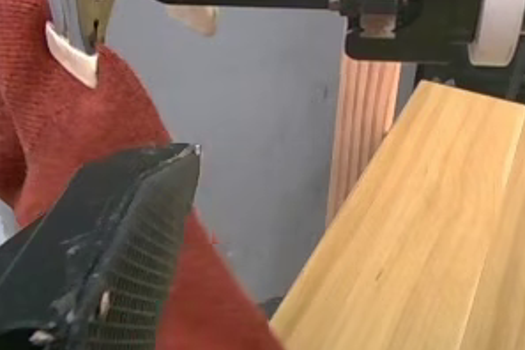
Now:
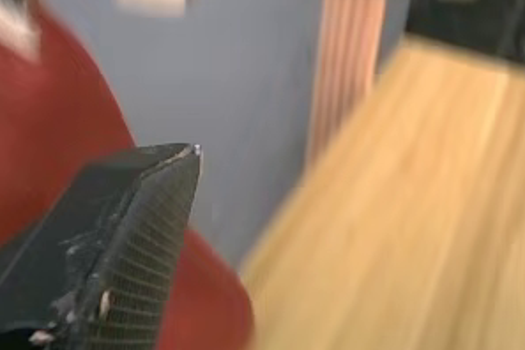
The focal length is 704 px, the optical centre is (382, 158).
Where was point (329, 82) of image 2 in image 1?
[350, 122]
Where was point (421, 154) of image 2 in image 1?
[445, 193]
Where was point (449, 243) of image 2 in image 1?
[477, 283]
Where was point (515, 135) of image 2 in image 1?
out of view
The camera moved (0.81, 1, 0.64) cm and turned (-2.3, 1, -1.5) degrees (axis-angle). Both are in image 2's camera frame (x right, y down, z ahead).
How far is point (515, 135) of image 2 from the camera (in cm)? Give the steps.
In image 1: out of view, so can't triangulate
Estimated depth: about 60.0 cm
